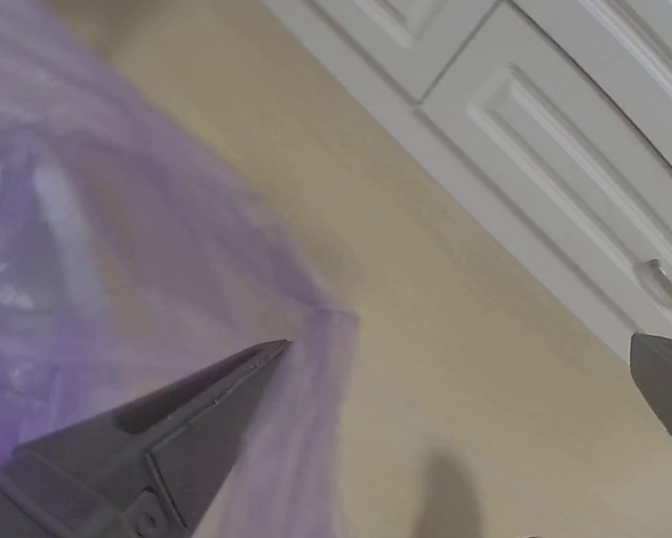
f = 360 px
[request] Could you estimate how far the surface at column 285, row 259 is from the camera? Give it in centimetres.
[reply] 39.2 cm
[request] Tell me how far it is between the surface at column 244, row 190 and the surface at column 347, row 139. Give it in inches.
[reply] 6.3 in
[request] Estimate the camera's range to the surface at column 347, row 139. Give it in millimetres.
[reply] 474 mm
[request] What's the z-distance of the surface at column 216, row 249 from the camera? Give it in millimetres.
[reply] 371 mm
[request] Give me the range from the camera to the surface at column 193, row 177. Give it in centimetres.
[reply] 38.9 cm
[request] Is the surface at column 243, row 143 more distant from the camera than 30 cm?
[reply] yes
